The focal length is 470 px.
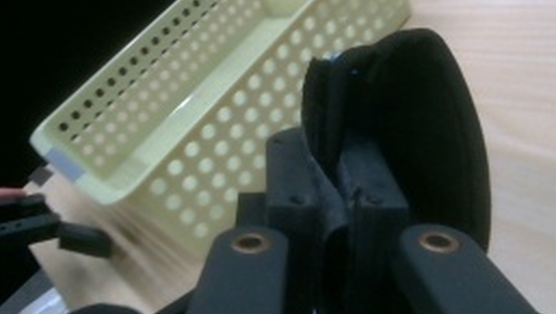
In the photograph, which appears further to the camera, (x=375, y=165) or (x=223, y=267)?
(x=375, y=165)

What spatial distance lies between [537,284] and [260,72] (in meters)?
0.19

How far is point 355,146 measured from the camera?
0.10 meters

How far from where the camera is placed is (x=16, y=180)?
91.6 cm

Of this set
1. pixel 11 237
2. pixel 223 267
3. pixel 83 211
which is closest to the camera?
pixel 223 267

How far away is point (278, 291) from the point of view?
6.1 cm

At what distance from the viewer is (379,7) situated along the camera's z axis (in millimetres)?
365

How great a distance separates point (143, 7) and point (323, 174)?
3.022ft

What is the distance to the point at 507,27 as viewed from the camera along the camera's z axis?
0.33 metres

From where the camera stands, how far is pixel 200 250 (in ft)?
1.02

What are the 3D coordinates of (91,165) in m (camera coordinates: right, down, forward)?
(-0.178, 0.008, 0.448)

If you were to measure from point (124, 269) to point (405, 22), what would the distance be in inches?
11.85

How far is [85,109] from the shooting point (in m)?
0.43

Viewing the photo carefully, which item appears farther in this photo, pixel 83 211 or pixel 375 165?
pixel 83 211

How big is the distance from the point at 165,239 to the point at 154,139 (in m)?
0.14

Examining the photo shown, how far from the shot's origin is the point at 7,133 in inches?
34.45

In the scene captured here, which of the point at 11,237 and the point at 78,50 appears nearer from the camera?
the point at 11,237

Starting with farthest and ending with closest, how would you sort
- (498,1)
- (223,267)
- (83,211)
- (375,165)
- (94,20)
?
(94,20) → (83,211) → (498,1) → (375,165) → (223,267)

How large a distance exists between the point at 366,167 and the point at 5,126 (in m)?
0.95

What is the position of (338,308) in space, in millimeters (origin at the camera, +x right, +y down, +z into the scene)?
(11, 27, 85)

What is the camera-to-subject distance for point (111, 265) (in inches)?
14.55

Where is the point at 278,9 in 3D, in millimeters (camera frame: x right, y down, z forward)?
(0, -164, 517)

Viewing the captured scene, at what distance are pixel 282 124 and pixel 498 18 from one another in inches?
6.95
